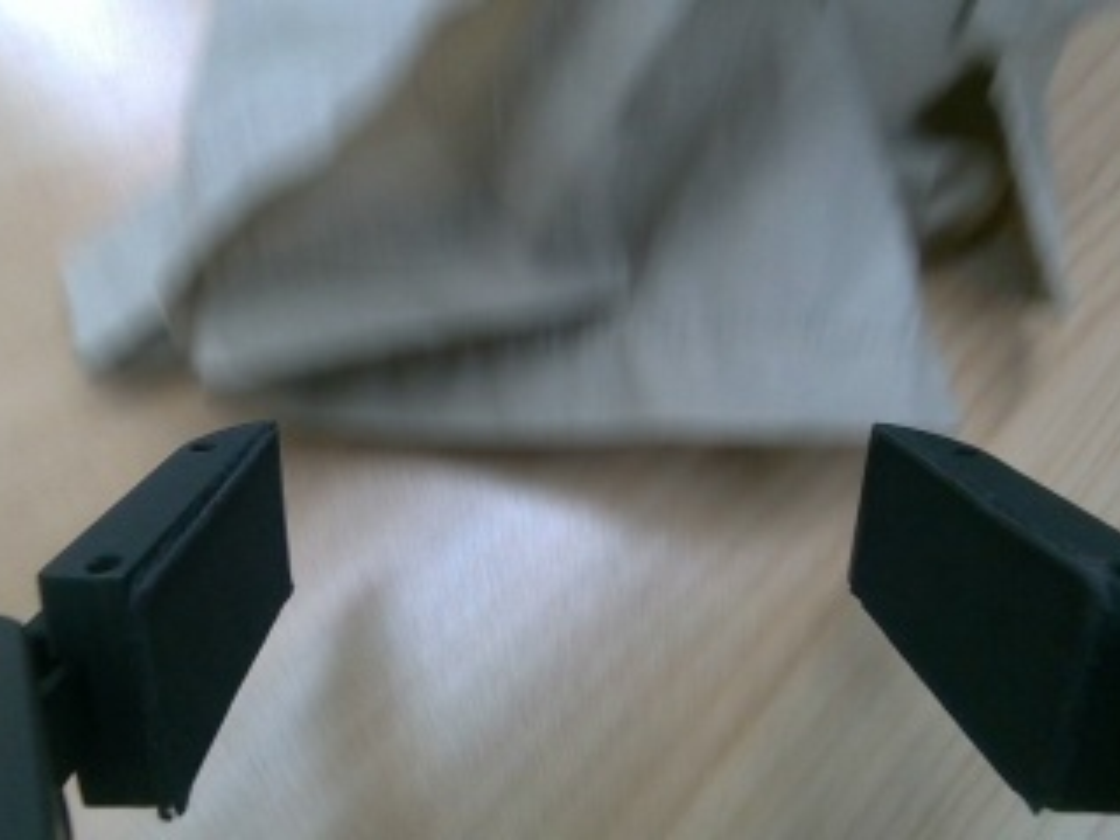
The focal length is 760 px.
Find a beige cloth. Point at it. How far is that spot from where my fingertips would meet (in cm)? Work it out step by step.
Where the fingertips would meet: at (572, 470), depth ~ 11.4 cm
Beige cloth: at (537, 218), depth ~ 12.0 cm
Ahead = object depth - fingertip depth = 12.0 - 11.4 = 0.6 cm
Right of the fingertips ~ -0.5 cm
Down from the fingertips ~ -3.9 cm
Straight-line distance = sqrt(ahead**2 + right**2 + down**2) = sqrt(0.6**2 + (-0.5)**2 + (-3.9)**2) = 4.0 cm
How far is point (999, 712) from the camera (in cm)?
7.2
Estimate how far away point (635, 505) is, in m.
0.133
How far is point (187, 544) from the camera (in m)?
0.071
